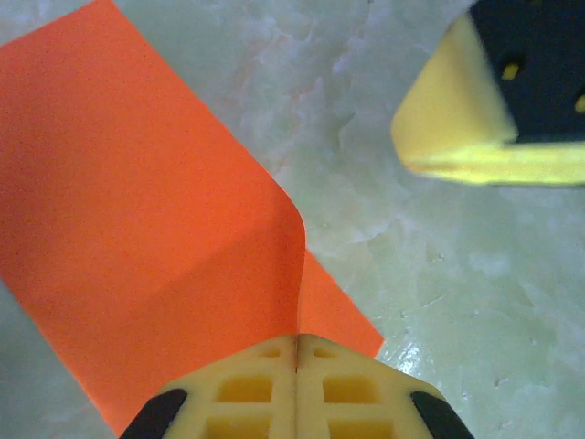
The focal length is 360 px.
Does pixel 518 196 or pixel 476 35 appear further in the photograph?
pixel 518 196

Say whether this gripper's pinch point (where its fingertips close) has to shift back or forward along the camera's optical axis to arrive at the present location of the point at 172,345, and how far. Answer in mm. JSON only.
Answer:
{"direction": "forward", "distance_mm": 42}

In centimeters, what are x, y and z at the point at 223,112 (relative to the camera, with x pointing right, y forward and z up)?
(-3.4, 17.6, 5.2)

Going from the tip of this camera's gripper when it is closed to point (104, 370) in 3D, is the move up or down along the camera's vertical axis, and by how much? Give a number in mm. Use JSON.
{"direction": "down", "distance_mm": 25}

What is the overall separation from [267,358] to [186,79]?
148 mm

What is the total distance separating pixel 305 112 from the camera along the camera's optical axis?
18.9 centimetres

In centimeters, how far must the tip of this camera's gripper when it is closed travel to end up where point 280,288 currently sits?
6.0

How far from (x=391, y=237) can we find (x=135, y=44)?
0.158 metres

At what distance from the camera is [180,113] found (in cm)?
16.9

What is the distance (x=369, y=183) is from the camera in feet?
0.605

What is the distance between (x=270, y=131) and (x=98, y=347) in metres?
0.119

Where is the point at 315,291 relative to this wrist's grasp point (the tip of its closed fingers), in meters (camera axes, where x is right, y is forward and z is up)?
(0.009, 0.063, -0.002)

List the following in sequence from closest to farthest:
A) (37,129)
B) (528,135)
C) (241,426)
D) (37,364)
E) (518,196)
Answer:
(241,426) → (528,135) → (37,364) → (37,129) → (518,196)

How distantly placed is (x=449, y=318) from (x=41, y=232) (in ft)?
0.593

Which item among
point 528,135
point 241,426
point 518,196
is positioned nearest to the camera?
point 241,426

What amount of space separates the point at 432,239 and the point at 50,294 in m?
0.171

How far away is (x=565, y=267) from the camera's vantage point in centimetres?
20.0

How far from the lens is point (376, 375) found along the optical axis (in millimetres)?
70

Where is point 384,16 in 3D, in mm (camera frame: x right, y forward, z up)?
(59, 229, 131)

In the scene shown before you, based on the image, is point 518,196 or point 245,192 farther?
point 518,196

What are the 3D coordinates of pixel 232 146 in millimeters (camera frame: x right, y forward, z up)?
(-28, 171, 34)

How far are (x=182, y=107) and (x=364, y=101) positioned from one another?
0.099 meters

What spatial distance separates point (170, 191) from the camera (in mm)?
156

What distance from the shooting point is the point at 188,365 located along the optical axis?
13.6 centimetres

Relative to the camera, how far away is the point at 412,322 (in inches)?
6.52

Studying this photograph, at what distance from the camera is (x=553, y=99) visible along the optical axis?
0.078m

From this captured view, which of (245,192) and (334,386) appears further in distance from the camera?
(245,192)
